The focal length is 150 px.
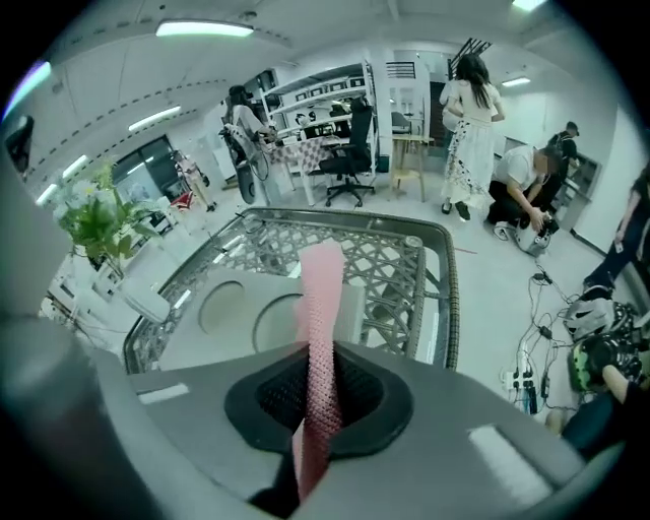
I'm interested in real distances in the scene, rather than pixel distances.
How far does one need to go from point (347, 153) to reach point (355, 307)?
162.0 centimetres

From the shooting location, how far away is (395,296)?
0.681 feet

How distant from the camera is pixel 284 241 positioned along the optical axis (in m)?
0.351

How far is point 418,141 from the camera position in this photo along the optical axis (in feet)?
3.541

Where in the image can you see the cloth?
(322, 305)

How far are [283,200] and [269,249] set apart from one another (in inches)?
86.68

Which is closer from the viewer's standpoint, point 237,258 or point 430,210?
point 237,258

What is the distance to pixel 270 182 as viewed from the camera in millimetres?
1661

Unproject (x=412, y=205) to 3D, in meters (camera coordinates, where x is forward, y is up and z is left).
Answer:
(1.516, 0.651, -0.997)

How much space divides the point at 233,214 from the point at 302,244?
2645mm

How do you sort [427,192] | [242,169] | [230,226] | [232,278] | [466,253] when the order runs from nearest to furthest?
[232,278] < [230,226] < [466,253] < [242,169] < [427,192]

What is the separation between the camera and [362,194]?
1.881 metres

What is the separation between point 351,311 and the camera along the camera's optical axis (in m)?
0.144

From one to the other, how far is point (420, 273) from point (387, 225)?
0.431 feet

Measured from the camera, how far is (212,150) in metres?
3.444

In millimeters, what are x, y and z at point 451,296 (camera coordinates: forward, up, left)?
(176, -45, -179)

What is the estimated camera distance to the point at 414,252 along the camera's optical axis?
249mm

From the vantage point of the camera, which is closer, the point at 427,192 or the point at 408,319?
the point at 408,319
